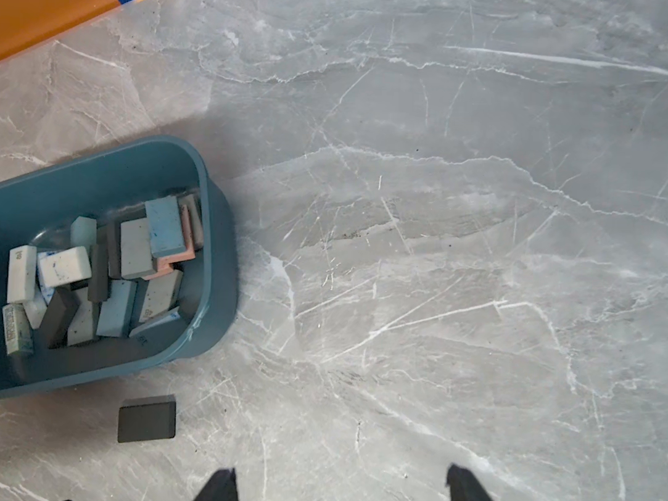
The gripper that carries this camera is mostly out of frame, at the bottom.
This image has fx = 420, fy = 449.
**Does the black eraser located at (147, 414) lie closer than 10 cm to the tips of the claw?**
No

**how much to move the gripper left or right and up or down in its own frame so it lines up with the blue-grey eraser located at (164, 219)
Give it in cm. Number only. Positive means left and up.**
+14.5, -3.6

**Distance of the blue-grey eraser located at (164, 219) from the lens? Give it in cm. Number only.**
33.3

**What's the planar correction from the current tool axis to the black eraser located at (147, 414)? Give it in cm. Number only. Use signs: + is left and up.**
+15.3, -15.9

